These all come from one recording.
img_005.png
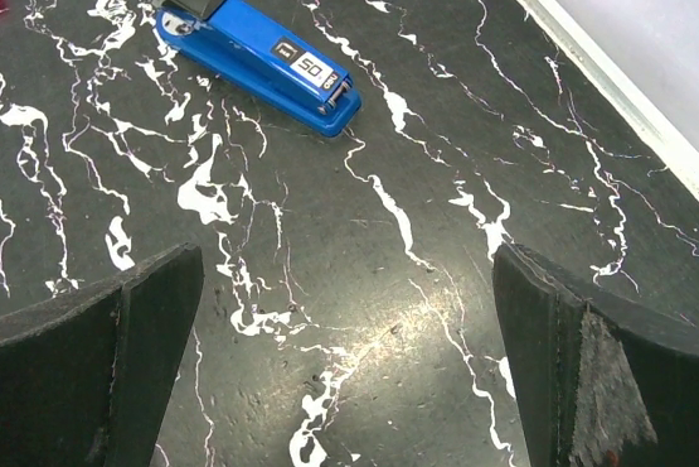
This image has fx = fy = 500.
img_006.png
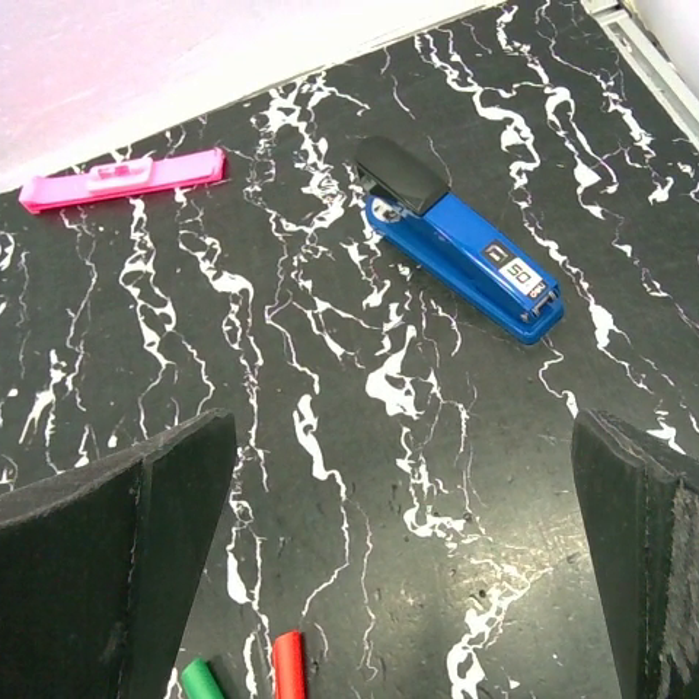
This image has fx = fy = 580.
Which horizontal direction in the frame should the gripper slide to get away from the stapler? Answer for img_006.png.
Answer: left
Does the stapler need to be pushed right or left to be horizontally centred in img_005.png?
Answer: right
